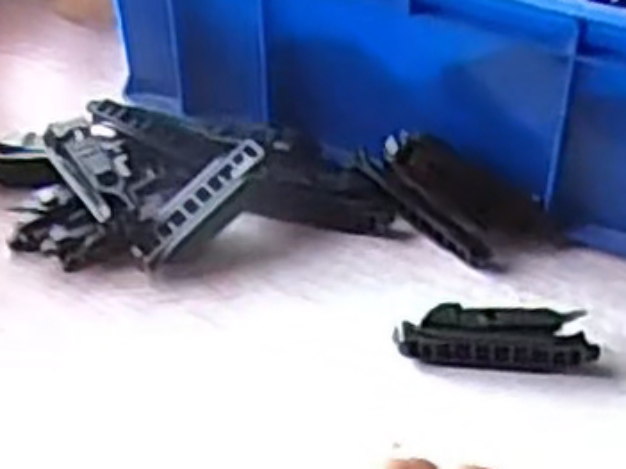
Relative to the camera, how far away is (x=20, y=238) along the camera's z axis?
0.555 m

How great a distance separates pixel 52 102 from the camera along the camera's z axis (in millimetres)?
648

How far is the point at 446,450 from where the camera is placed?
1.595 ft

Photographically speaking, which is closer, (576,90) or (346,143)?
(576,90)

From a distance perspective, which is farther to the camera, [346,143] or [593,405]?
[346,143]

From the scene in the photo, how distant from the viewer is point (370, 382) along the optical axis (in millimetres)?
509

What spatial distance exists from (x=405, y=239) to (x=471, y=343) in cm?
7.9

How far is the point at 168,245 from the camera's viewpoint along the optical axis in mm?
545

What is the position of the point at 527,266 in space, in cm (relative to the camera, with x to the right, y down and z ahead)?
(9.8, 1.5, 56.0)

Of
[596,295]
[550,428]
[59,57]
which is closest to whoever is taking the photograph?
[550,428]

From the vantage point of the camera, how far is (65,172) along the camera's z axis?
1.828 ft

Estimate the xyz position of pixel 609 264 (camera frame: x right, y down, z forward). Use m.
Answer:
(0.135, 0.014, 0.558)

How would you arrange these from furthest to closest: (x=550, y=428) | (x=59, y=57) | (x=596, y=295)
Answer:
(x=59, y=57), (x=596, y=295), (x=550, y=428)

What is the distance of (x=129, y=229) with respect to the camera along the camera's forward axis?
0.546 m

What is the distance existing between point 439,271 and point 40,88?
25.5 centimetres

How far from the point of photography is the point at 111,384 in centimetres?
51.5

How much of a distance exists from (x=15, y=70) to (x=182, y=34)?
0.137 m

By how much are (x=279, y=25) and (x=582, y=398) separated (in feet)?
0.702

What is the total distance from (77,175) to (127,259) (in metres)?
0.045

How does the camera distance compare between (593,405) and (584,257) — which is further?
(584,257)

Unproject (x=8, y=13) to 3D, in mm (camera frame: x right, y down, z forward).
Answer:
(-184, -133, 710)

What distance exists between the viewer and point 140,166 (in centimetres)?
58.2
